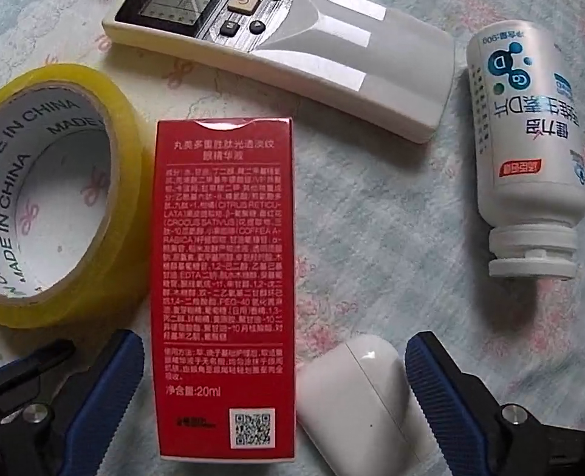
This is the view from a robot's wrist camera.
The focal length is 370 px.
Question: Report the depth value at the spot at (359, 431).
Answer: Roughly 11.7 cm

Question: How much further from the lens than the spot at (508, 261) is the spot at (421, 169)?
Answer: Roughly 2.2 cm

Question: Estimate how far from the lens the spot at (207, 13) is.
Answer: Roughly 13.2 cm

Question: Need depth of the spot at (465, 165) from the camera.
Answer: Roughly 14.2 cm

